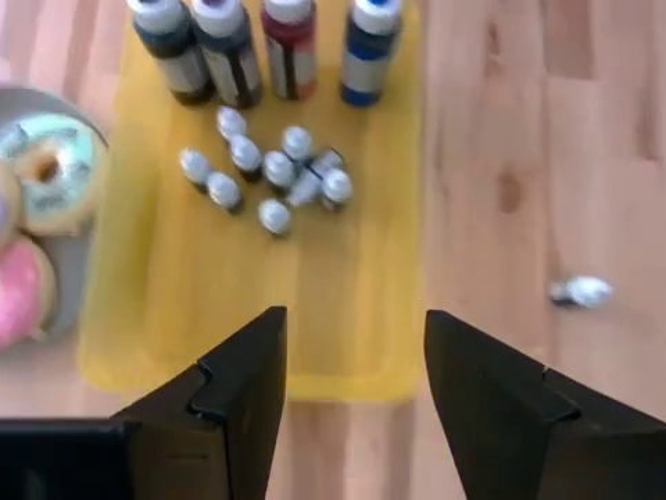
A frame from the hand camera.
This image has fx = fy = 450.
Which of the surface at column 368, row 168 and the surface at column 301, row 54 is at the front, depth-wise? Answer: the surface at column 301, row 54
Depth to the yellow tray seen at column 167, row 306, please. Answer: 305 mm
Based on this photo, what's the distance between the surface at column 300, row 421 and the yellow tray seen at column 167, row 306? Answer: 119 mm
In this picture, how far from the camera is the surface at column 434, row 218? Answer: 327 mm
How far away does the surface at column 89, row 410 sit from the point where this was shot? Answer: 290 mm
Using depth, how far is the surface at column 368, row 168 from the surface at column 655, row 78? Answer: 243 mm
